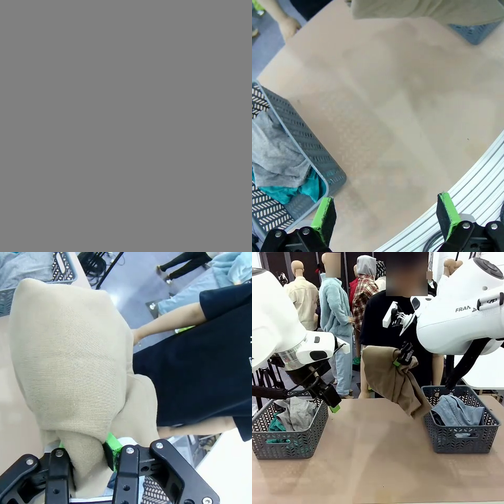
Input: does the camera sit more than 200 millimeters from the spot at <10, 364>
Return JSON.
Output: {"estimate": true}
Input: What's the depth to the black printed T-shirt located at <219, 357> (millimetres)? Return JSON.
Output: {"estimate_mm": 467}
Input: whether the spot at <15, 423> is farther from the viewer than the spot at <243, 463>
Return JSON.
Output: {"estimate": false}
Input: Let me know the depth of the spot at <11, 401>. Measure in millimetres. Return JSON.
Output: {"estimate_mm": 392}
